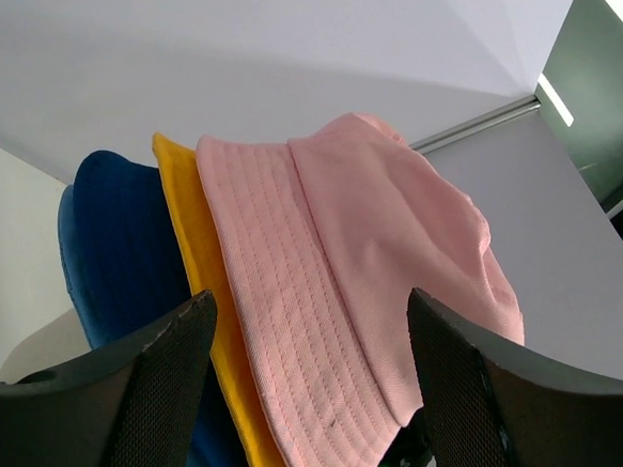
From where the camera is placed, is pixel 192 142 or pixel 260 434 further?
pixel 192 142

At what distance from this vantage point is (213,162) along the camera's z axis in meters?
0.19

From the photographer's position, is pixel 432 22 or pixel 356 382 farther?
pixel 432 22

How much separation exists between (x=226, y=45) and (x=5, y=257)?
1.335ft

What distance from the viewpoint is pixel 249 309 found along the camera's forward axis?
0.16m

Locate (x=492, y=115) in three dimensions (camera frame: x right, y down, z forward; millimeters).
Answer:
(421, -274, 973)

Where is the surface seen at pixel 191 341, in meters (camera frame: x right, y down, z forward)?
(-0.034, 0.031, 0.118)

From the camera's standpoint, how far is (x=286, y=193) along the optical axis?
0.19 m

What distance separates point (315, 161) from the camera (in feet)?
0.68

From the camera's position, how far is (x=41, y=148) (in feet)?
2.12

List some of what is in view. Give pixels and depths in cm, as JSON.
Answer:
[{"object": "yellow hat", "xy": [197, 264], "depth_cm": 16.1}, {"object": "pink brim", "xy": [290, 339], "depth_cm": 16.5}, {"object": "navy hat", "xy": [119, 243], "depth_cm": 17.3}]

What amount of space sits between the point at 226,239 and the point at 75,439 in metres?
0.11

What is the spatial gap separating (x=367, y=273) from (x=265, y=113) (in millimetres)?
610

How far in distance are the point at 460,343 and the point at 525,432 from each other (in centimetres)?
2.9

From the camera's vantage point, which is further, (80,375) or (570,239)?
(570,239)

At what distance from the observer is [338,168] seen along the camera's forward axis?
0.20m

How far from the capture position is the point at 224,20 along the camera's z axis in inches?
21.92

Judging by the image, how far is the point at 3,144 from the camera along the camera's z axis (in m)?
0.62
